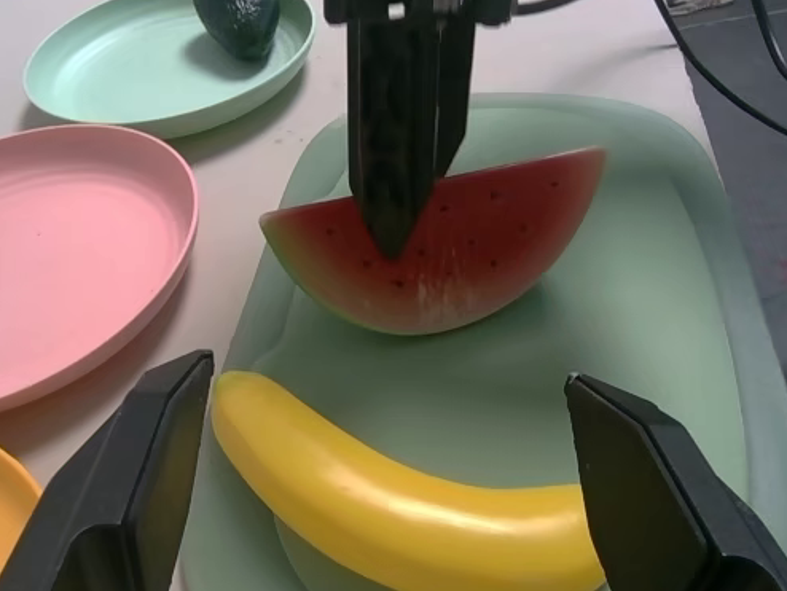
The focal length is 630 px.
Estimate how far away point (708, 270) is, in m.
0.271
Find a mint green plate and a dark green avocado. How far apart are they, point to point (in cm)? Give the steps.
Mint green plate: pixel (133, 72), depth ≈ 44.9 cm
Dark green avocado: pixel (236, 7), depth ≈ 41.6 cm
Gap across the image ≈ 8.4 cm
Depth gap = 44.9 − 41.6 = 3.3 cm
Total distance = √(gap across the image² + depth gap²) = √(8.4² + 3.3²) = 9.0 cm
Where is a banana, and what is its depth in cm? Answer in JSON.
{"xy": [402, 518], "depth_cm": 18.0}
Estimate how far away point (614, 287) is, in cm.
27.3
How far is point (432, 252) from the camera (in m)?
0.232
